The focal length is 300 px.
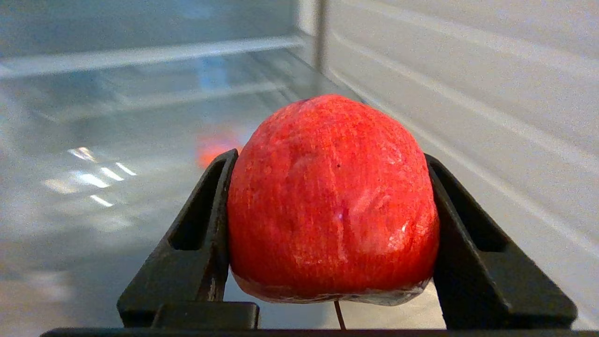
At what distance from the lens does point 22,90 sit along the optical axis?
0.444 m

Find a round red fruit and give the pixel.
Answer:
[333,196]

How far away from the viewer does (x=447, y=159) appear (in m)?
0.332

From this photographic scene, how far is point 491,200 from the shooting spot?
0.301m

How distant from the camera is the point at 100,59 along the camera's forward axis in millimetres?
462

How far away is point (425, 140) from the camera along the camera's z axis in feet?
1.163
